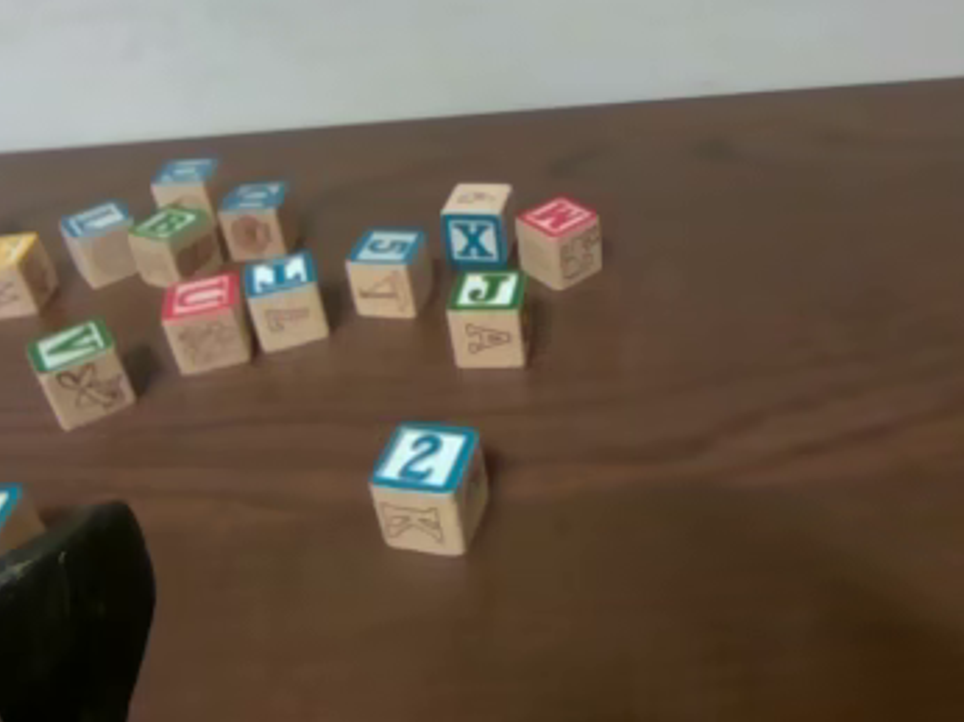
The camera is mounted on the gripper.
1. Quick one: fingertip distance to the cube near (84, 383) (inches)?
The cube near (84, 383) lies roughly 13.2 in from the fingertips.
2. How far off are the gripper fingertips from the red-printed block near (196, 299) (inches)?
Straight-line range from the fingertips to the red-printed block near (196, 299): 13.4 in.
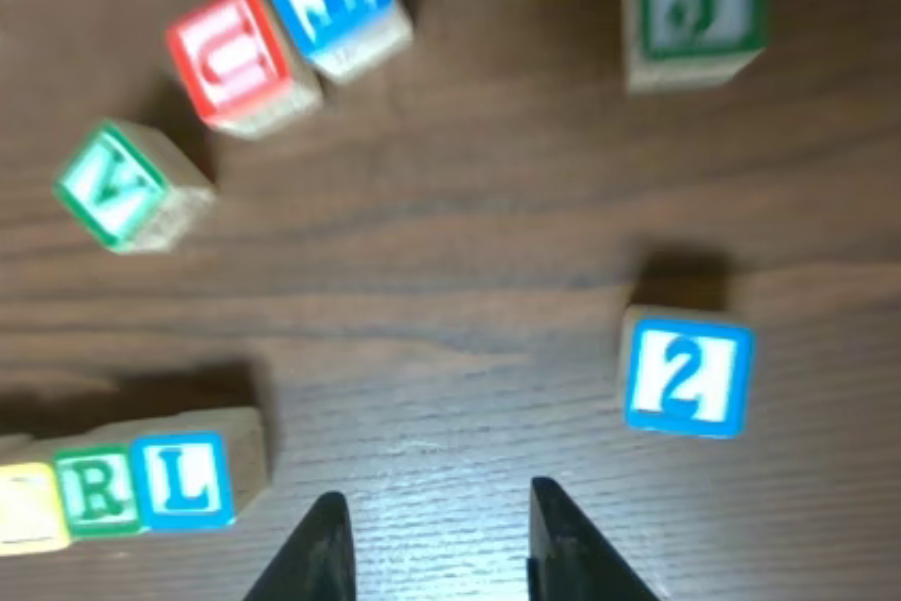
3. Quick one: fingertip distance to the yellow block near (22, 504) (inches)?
The yellow block near (22, 504) lies roughly 7.4 in from the fingertips.
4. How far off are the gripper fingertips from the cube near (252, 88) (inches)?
Straight-line range from the fingertips to the cube near (252, 88): 5.8 in.
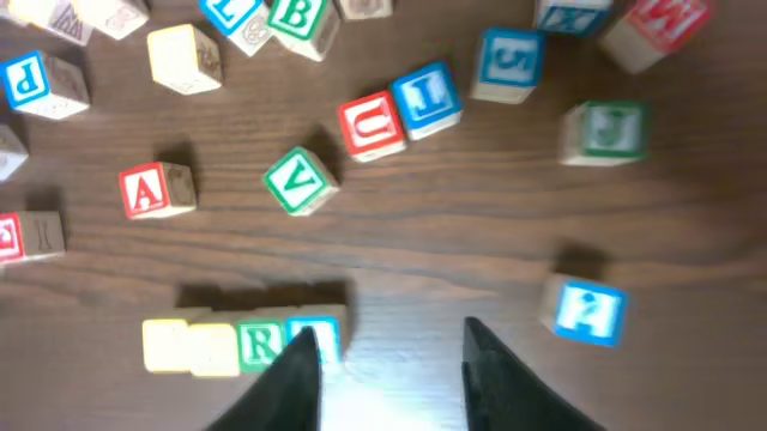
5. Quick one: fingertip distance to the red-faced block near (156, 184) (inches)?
The red-faced block near (156, 184) lies roughly 7.9 in from the fingertips.
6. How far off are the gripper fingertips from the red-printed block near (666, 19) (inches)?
Straight-line range from the fingertips to the red-printed block near (666, 19): 8.8 in.
